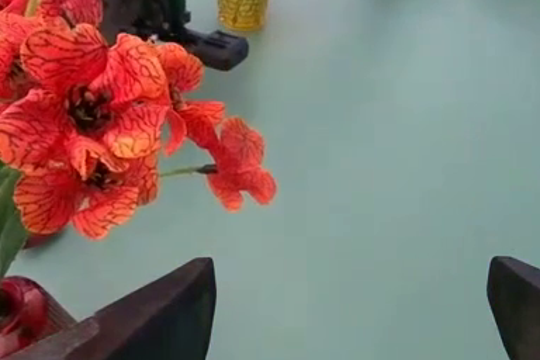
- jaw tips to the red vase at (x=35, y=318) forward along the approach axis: 12.6 cm
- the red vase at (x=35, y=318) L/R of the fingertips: left
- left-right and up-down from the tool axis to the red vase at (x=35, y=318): left: 17.1 cm and down: 9.8 cm
